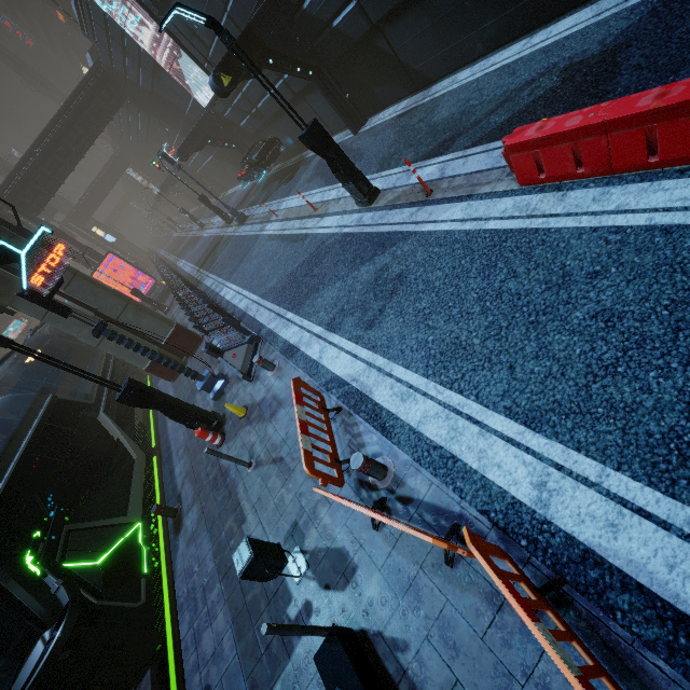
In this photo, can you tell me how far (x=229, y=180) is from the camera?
3288 cm

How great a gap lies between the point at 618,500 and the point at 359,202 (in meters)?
8.84

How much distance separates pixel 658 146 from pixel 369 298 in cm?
479

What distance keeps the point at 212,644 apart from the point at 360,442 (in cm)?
398

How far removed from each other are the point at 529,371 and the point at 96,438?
38.5 feet

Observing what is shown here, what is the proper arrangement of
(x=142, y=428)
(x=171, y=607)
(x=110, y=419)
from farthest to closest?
(x=142, y=428) → (x=110, y=419) → (x=171, y=607)

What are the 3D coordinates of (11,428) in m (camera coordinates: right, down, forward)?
(-11.10, 2.78, 11.48)

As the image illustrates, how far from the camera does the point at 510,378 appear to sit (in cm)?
429

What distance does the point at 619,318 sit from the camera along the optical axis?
12.4 feet

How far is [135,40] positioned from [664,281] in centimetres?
2720

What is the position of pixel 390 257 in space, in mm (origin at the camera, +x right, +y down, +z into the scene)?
(1011, -1939, 7613)

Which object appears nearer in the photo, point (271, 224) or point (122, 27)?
point (271, 224)

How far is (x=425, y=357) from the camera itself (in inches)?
214

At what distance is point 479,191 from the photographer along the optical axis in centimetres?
658

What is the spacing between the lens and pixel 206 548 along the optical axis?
6898mm

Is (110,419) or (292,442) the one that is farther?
(110,419)

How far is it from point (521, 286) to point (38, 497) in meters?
9.98

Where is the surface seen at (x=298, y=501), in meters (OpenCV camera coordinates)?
(-0.78, 2.62, 5.77)

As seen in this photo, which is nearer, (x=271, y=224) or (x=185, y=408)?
(x=185, y=408)

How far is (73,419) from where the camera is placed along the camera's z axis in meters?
10.3

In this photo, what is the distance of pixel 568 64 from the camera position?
6.68 metres

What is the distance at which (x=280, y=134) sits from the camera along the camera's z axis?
1953 centimetres

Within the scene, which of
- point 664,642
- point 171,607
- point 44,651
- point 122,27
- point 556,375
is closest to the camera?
point 664,642
